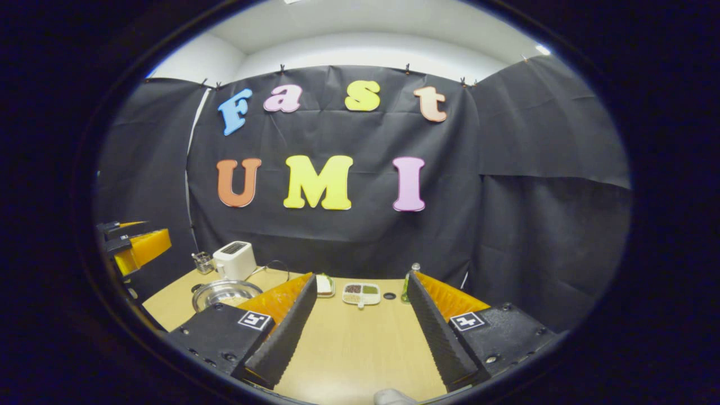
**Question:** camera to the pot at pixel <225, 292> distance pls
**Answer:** 45.8 cm

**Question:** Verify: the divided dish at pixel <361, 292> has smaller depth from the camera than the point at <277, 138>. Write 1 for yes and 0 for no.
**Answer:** 1

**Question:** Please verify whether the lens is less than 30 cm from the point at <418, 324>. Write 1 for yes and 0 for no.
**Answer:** 0

